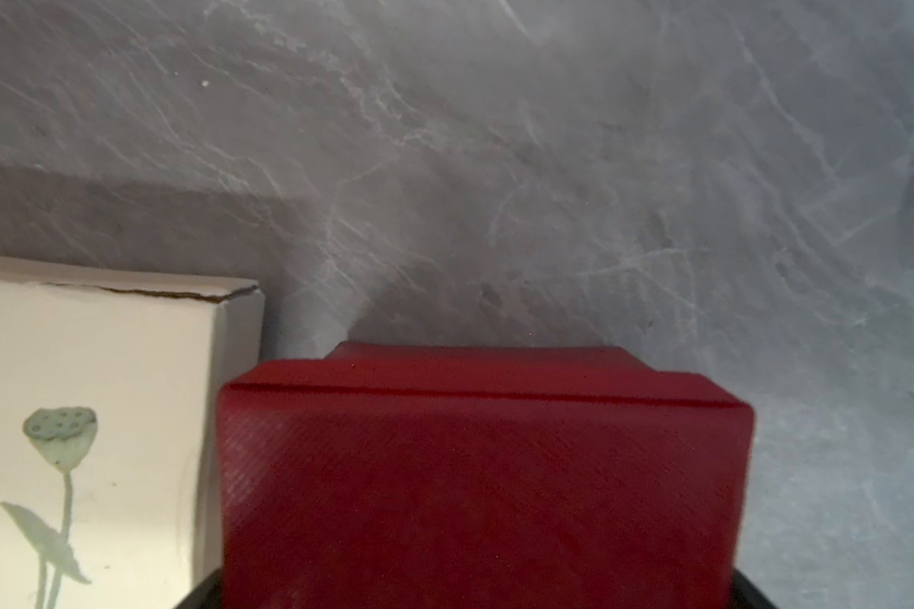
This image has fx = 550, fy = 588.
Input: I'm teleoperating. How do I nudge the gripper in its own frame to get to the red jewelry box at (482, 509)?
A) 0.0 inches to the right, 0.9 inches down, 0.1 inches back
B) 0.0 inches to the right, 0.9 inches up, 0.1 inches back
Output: B) 0.0 inches to the right, 0.9 inches up, 0.1 inches back
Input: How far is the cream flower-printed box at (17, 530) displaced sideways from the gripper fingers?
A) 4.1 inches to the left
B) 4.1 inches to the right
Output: A) 4.1 inches to the left
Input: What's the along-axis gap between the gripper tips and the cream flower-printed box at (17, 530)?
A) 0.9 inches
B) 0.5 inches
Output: A) 0.9 inches
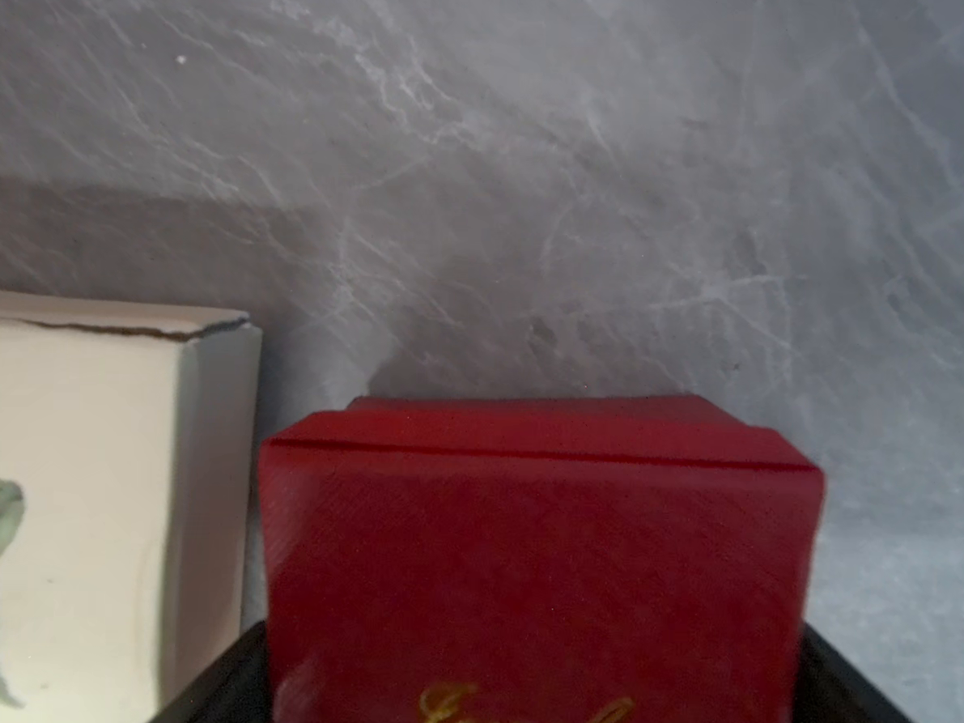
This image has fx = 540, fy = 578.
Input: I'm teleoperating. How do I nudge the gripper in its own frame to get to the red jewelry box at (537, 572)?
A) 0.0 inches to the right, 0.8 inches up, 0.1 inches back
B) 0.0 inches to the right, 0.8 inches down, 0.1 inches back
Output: A) 0.0 inches to the right, 0.8 inches up, 0.1 inches back
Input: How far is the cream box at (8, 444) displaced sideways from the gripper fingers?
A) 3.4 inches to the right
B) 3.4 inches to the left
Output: B) 3.4 inches to the left
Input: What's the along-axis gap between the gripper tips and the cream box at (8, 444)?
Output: 0.4 inches
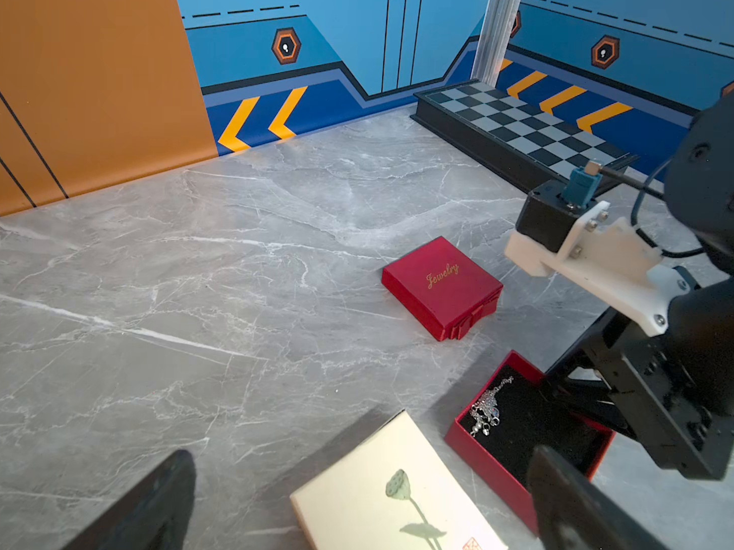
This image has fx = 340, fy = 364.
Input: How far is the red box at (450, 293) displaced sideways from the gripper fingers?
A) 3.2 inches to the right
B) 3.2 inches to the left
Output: A) 3.2 inches to the right
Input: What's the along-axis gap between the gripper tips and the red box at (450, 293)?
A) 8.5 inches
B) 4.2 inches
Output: A) 8.5 inches
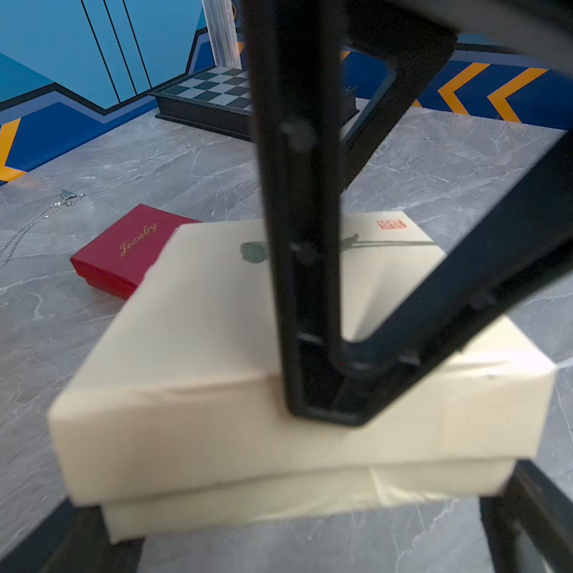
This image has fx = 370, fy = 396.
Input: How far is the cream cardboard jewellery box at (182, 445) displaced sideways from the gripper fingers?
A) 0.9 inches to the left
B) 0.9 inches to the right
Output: A) 0.9 inches to the left
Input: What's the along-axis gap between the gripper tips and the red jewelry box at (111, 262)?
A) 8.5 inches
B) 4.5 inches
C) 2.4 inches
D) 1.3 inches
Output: A) 8.5 inches
